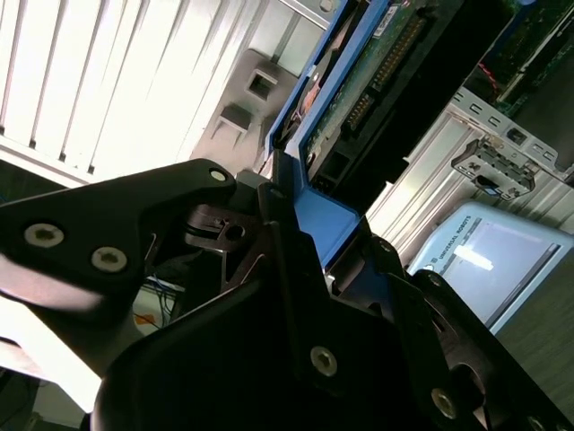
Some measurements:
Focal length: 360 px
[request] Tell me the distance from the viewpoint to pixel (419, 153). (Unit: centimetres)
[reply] 50.0
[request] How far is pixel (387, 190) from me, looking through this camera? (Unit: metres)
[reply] 0.528
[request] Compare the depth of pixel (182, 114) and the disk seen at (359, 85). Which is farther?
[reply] pixel (182, 114)
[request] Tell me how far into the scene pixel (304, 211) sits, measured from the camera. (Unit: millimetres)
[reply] 129
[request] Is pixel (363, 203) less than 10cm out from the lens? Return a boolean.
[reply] False
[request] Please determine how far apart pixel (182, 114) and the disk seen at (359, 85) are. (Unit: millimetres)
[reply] 384
